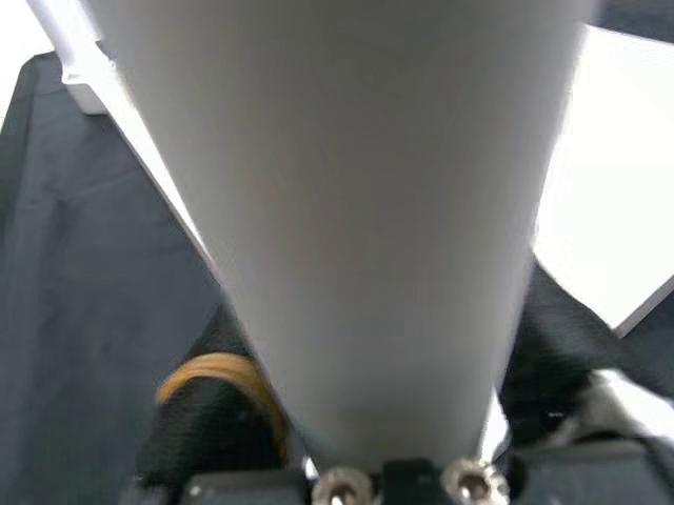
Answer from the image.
<question>What's the distance from my viewpoint to the point at (516, 289) (cm)?</question>
<answer>Maybe 6.3 cm.</answer>
<question>Distance of the point at (300, 354) from camera < 8 cm? Return a boolean.</question>
<answer>true</answer>
<question>Of the point at (159, 326) and the point at (169, 472), which lies nearer to the camera?</question>
<answer>The nearer one is the point at (169, 472).</answer>
<question>Distance of the point at (169, 472) relative to the point at (314, 440) (cm)?</question>
<answer>Estimated: 2.4 cm.</answer>
<question>How far is the point at (449, 31) from me, looking through this camera (cm)?</question>
<answer>The camera is 3.6 cm from the point at (449, 31).</answer>
<question>what depth is the point at (314, 440) at
Measure in cm.</question>
<answer>Somewhere near 7.4 cm.</answer>
<question>How far off is the point at (323, 297) from whoever took this picture (cm)?</question>
<answer>It's about 5.4 cm away.</answer>
